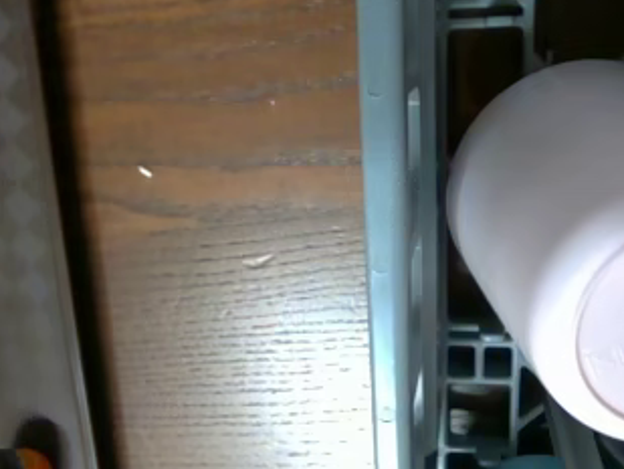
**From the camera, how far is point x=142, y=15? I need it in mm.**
250 millimetres.

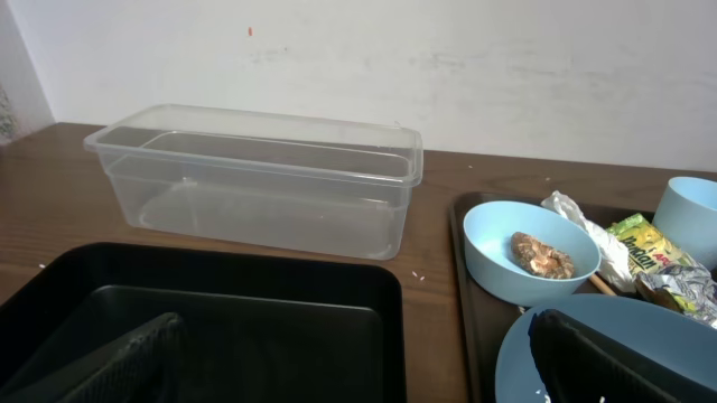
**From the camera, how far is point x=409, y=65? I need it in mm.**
549 millimetres.

